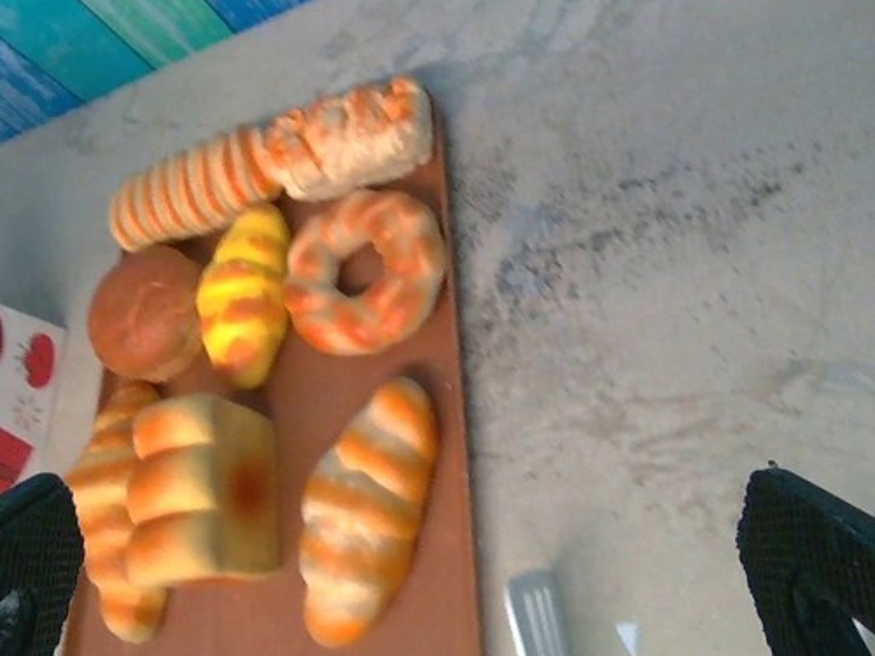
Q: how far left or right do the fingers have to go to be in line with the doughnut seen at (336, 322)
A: left by 3.9 centimetres
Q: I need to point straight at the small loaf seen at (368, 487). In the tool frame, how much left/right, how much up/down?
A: left by 1.8 centimetres / down by 17.3 centimetres
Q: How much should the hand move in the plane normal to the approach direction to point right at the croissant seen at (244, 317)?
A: left by 9.7 centimetres / down by 14.0 centimetres
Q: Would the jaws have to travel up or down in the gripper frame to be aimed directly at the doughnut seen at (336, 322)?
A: down
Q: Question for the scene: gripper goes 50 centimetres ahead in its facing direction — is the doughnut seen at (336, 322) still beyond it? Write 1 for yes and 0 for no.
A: 0
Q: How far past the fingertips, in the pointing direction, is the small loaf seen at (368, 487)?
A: 17.7 centimetres
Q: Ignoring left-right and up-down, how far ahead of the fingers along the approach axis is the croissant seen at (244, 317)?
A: 28.0 centimetres
